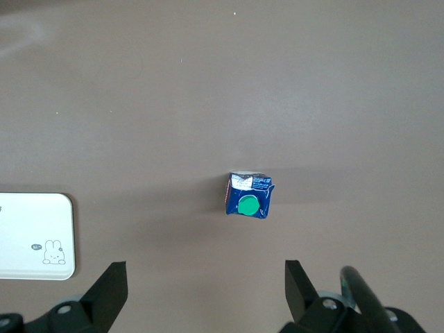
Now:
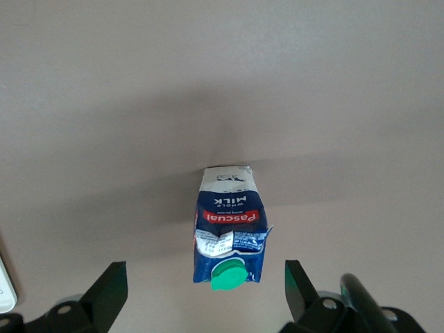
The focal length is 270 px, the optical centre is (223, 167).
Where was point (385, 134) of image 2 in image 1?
[353, 156]
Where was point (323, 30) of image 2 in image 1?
[309, 90]
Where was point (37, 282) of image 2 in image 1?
[92, 256]
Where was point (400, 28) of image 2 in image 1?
[355, 91]
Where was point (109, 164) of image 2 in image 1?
[166, 164]
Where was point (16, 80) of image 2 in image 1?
[120, 107]
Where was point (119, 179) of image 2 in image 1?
[171, 175]
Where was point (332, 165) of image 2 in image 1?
[318, 175]
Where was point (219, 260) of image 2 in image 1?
[244, 193]
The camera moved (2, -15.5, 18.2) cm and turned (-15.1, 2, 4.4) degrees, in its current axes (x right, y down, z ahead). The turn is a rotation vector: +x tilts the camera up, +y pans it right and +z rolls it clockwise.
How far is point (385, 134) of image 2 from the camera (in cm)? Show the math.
Same point in image 1: (353, 156)
Lens distortion: small
Corrected for the turn = (353, 156) rotated by (15.1, -2, -4.4) degrees = (344, 73)
Shift in y = 73 − 134 = -61 px
Pixels from centre = 73 − 167 = -94 px
Depth = (focal length × move down − pixels from centre × move ahead) ÷ shift = (270 × (-15.5) − (-94) × 18.2) ÷ (-61) = (-4185 − (-1710.8)) ÷ (-61) = -2474.2 ÷ (-61) = 40.6 cm
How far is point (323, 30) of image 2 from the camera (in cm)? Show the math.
Same point in image 1: (309, 90)
Lens distortion: small
Corrected for the turn = (309, 90) rotated by (15.1, -2, -4.4) degrees = (299, -1)
Shift in y = -1 − 30 = -31 px
Pixels from centre = -1 − 167 = -168 px
Depth = (focal length × move down − pixels from centre × move ahead) ÷ shift = (270 × (-15.5) − (-168) × 18.2) ÷ (-31) = (-4185 − (-3057.6)) ÷ (-31) = -1127.4 ÷ (-31) = 36.4 cm
